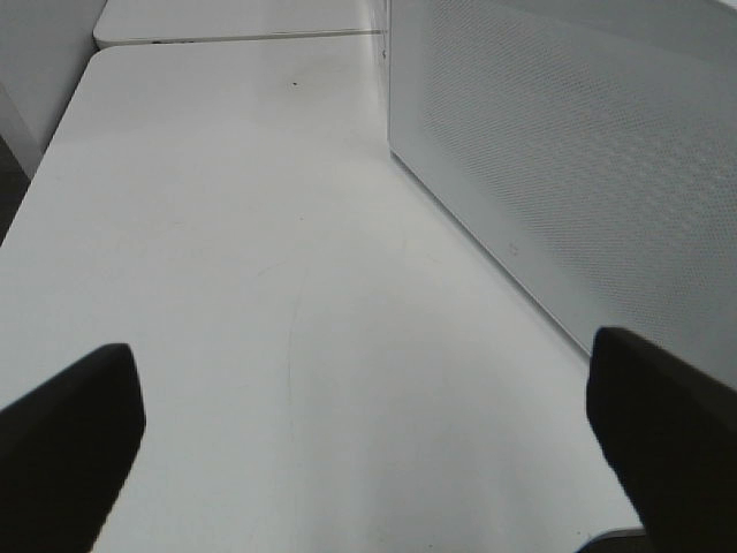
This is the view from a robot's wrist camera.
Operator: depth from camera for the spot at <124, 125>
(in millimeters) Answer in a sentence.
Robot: Along the camera's viewing axis, the spot at <124, 125> is 592 mm out.
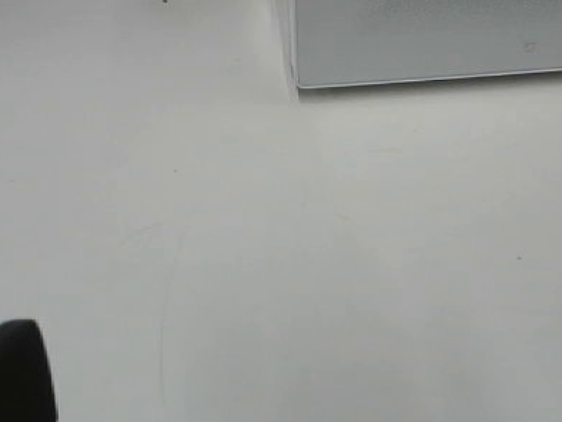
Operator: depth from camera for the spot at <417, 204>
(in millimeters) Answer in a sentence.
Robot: Along the camera's viewing axis, the spot at <417, 204> is 471 mm out.
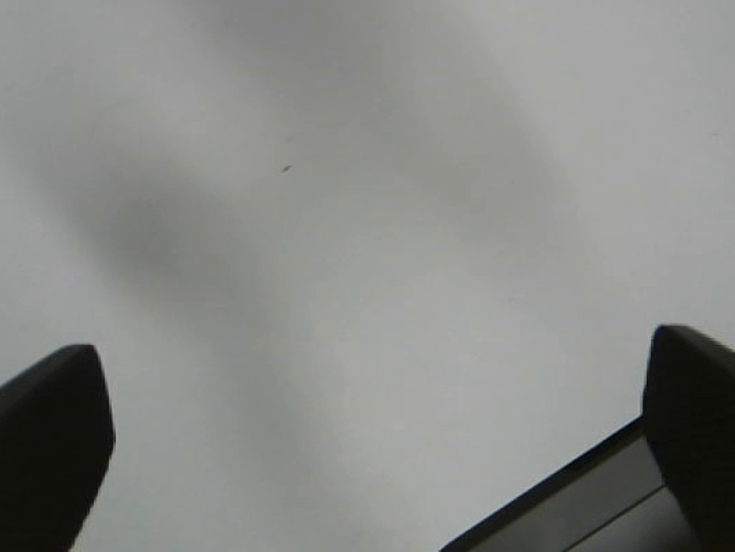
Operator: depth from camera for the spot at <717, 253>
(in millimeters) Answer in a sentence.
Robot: Along the camera's viewing axis, the spot at <717, 253> is 267 mm out.
